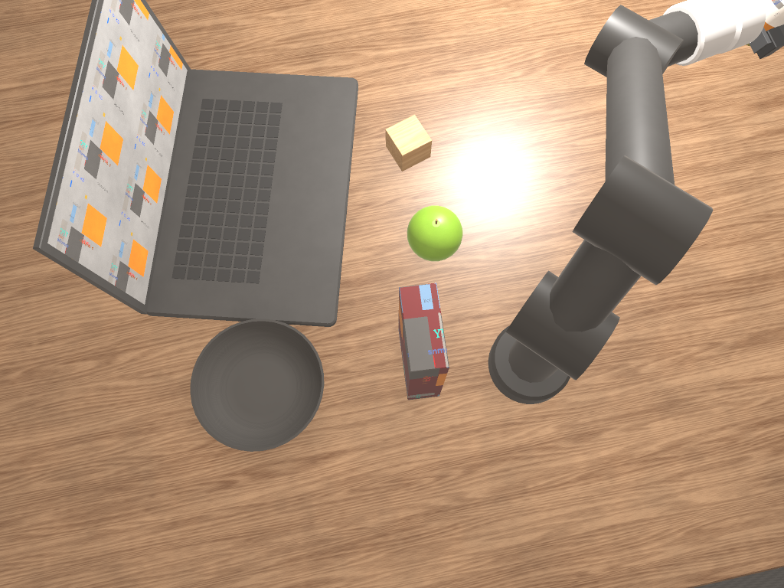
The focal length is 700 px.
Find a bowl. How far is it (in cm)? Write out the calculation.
Location: (256, 385)
Endpoints: (226, 445), (286, 325)
Size in the image = √((286 - 226)² + (445 - 325)²) = 134 px
Physical size ≈ 15.7 cm
Depth = focal length · physical size / size in the image = 700 · 15.7 / 134 = 82.0 cm
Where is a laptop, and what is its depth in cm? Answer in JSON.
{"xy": [198, 180], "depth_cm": 92.9}
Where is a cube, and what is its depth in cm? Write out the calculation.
Location: (408, 142)
Endpoints: (398, 122), (419, 162)
Size in the image = √((419 - 398)² + (162 - 122)²) = 45 px
Physical size ≈ 5.9 cm
Depth = focal length · physical size / size in the image = 700 · 5.9 / 45 = 91.8 cm
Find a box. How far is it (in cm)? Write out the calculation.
Location: (422, 341)
Endpoints: (401, 344), (444, 338)
Size in the image = √((444 - 401)² + (344 - 338)²) = 43 px
Physical size ≈ 4.4 cm
Depth = focal length · physical size / size in the image = 700 · 4.4 / 43 = 71.6 cm
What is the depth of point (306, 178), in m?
0.930
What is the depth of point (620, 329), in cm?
87.7
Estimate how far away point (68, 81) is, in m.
0.992
